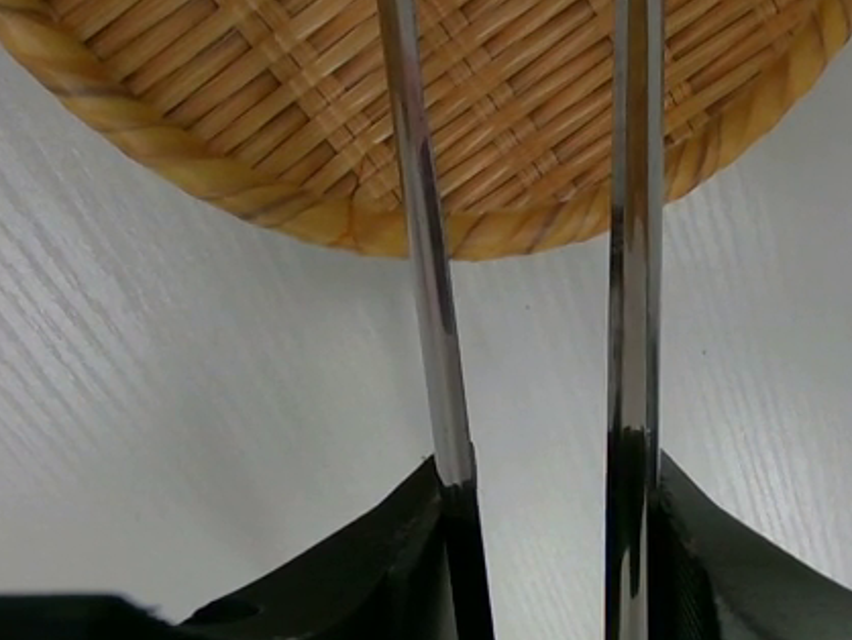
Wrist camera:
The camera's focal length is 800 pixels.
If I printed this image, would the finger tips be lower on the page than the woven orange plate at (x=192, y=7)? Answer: yes
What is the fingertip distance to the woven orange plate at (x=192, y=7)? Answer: 102 mm
